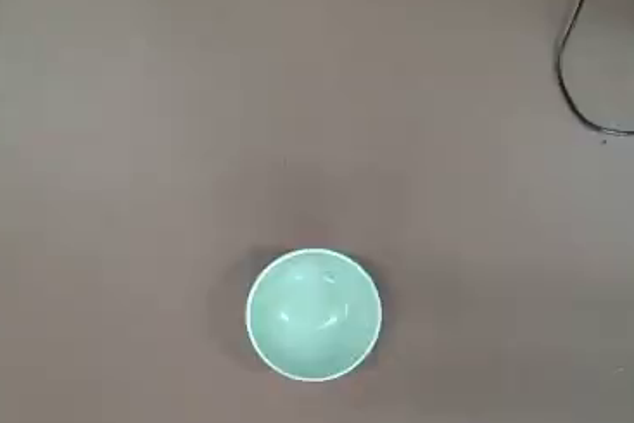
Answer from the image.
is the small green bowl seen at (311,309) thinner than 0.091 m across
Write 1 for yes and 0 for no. 0
